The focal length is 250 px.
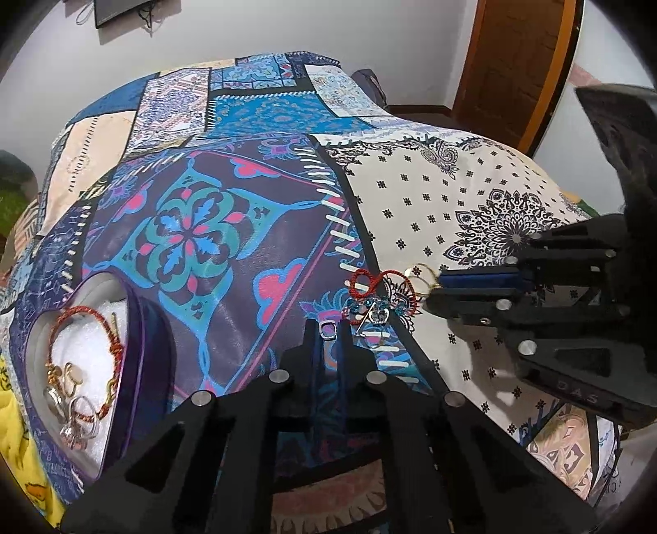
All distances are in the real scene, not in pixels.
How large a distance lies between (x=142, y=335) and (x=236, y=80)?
1.808ft

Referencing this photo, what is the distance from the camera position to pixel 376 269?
144 mm

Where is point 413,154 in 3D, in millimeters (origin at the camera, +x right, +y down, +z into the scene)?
(71, -93, 191)

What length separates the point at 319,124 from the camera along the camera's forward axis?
34.2cm

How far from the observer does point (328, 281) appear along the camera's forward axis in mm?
134

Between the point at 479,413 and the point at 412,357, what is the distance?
0.06 m

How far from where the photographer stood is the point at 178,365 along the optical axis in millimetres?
98

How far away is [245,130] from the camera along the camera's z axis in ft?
1.00

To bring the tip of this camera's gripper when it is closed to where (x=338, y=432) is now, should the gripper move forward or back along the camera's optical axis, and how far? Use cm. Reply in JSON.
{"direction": "back", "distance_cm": 3.7}

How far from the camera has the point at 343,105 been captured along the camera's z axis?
42.5 cm

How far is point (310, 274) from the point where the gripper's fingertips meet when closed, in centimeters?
3.1

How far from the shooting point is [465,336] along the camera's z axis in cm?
12.5

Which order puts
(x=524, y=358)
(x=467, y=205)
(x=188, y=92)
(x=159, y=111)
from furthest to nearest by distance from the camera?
(x=188, y=92) → (x=159, y=111) → (x=467, y=205) → (x=524, y=358)

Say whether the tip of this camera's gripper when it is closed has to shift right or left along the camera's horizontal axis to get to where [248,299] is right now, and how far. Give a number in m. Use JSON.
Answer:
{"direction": "left", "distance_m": 0.040}

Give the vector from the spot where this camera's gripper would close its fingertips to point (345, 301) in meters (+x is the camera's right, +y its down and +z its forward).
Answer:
(0.009, -0.016, 0.001)

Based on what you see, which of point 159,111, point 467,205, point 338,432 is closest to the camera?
point 338,432

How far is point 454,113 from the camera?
5.159 ft

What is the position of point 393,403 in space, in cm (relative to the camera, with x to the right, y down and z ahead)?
(1.8, 4.0, 6.3)

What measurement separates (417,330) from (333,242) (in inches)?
2.65

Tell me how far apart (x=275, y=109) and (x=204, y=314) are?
414mm

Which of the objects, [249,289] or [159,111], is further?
[159,111]

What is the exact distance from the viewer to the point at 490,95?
1.18m

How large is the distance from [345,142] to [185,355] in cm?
19.6

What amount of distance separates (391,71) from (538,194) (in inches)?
64.40

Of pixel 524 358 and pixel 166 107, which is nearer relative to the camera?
pixel 524 358

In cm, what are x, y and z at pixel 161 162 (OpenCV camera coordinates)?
(-13.9, -8.4, 16.2)

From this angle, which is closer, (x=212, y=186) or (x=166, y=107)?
(x=212, y=186)
